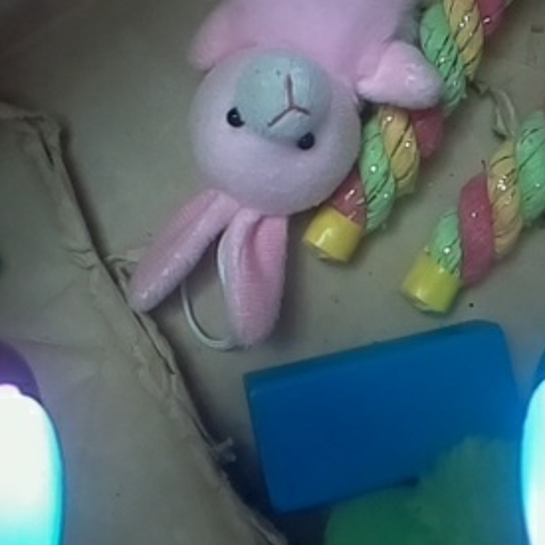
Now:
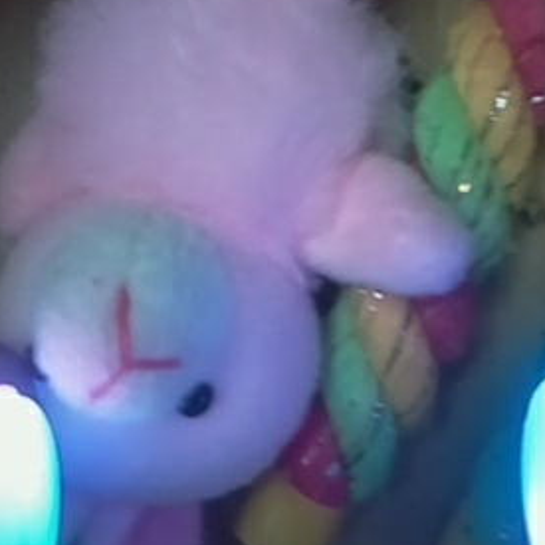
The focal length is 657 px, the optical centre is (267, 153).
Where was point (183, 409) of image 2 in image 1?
[300, 144]
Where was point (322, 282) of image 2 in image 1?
[365, 104]
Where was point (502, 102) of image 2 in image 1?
[467, 18]
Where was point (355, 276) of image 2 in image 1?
[383, 98]
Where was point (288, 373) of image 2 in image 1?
[346, 141]
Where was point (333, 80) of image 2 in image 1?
out of view
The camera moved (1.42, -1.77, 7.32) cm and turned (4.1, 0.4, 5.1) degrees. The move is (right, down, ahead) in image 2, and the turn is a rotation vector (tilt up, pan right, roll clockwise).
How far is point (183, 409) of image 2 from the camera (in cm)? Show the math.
In image 1: (300, 144)
Lens distortion: small
Corrected for the turn = (300, 144) rotated by (-4.1, -0.4, -5.1) degrees = (297, 188)
Disparity in y = 188 − 409 = -221 px
Pixels from centre = 188 − 153 = 35 px
Depth = (focal length × move down − pixels from centre × move ahead) / disparity = (657 × (-1.77) − 35 × 7.32) / (-221) = (-1162.89 − 256.2) / (-221) = -1419.09 / (-221) = 6.4 cm
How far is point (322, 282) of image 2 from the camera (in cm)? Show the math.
In image 1: (365, 104)
Lens distortion: small
Corrected for the turn = (365, 104) rotated by (-4.1, -0.4, -5.1) degrees = (357, 143)
Disparity in y = 143 − 282 = -139 px
Pixels from centre = 143 − 153 = -10 px
Depth = (focal length × move down − pixels from centre × move ahead) / disparity = (657 × (-1.77) − (-10) × 7.32) / (-139) = (-1162.89 − (-73.2)) / (-139) = -1089.69 / (-139) = 7.8 cm
